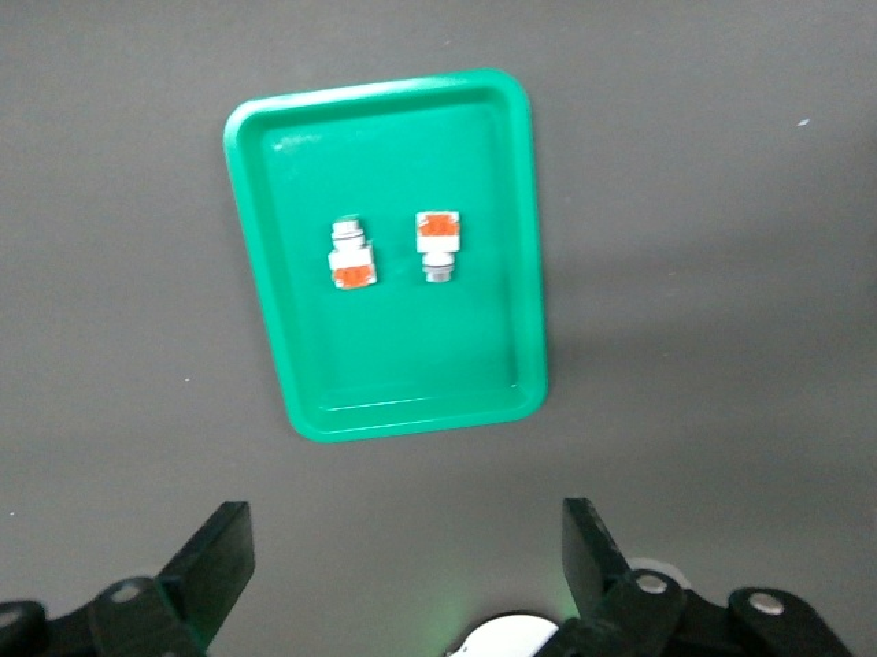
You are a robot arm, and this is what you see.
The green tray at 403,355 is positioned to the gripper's left.
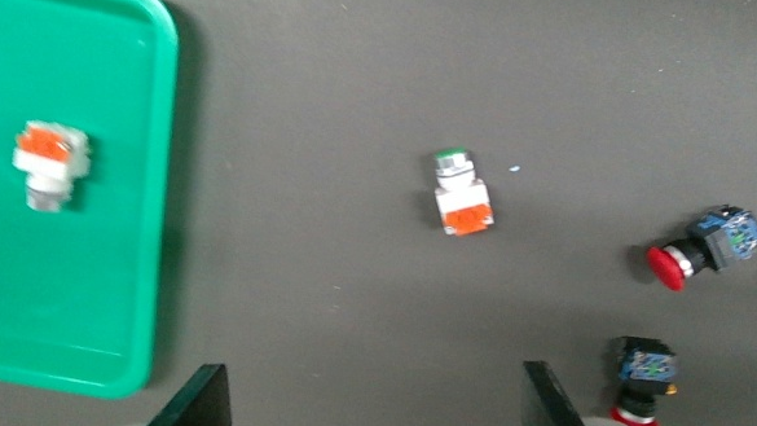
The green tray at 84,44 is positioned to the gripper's left.
